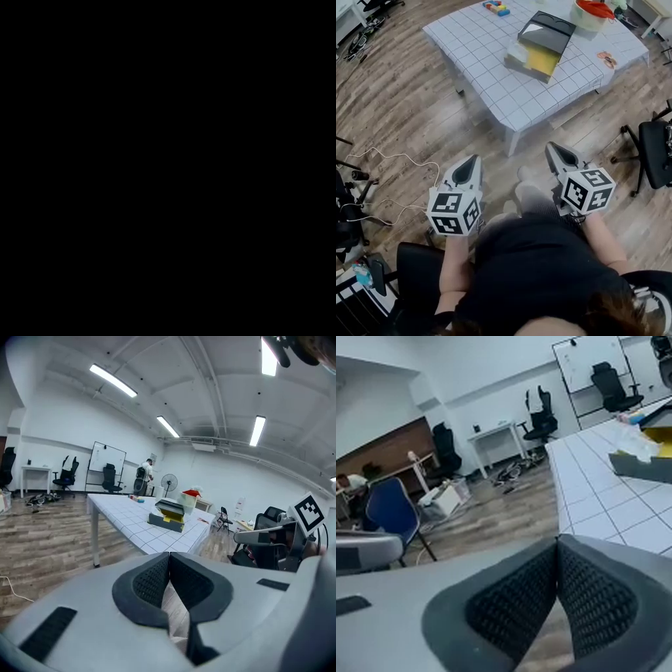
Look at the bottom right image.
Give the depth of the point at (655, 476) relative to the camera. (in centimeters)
34.2 centimeters or so.
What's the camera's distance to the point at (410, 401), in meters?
Depth: 3.588 meters.
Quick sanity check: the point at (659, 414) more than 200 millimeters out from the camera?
Yes
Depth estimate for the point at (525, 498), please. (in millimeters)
Depth: 2395 millimeters.
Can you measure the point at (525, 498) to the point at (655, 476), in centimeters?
It comes to 205.3 centimeters.
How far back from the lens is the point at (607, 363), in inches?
It's roughly 103.9 inches from the lens.
